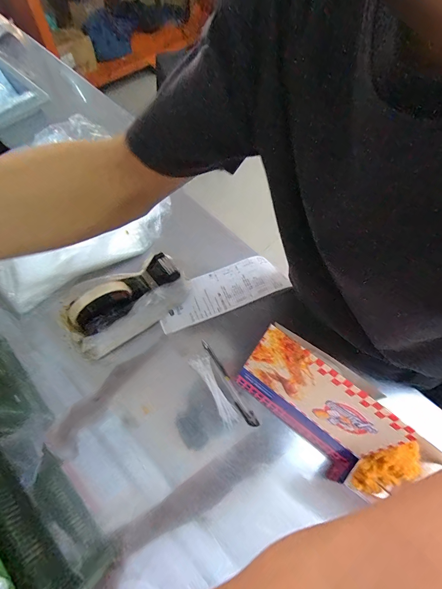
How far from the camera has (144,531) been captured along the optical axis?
535 mm

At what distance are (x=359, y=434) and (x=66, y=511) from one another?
18.19 inches

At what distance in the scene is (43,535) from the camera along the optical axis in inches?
15.87

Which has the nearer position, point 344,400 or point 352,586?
point 352,586

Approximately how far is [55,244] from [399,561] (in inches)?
11.84

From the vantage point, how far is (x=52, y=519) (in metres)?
0.432

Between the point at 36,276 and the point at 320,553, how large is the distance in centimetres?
48.1

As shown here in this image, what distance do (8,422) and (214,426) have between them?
19.84 inches

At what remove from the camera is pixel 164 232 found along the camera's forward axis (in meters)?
0.529

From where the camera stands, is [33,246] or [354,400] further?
[354,400]

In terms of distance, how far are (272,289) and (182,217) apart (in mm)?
209

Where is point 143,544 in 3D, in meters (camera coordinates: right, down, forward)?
(-0.137, 0.441, 0.519)

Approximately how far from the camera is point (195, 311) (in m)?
0.482

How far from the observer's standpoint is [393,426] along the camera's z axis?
29.4 cm

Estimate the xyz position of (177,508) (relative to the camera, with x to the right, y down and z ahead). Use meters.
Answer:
(-0.086, 0.419, 0.576)

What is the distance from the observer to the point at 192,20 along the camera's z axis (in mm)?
1886

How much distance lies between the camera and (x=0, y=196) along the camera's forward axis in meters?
0.223

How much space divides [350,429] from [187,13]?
8.350 ft

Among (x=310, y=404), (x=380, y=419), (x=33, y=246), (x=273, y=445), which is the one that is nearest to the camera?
(x=33, y=246)

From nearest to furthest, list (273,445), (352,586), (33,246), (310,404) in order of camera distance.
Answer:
1. (352,586)
2. (33,246)
3. (310,404)
4. (273,445)

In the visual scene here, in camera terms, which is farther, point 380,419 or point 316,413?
point 316,413

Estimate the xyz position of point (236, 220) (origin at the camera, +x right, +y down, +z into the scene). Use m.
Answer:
(0.029, -0.138, 0.548)

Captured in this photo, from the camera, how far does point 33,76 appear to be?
0.738 metres
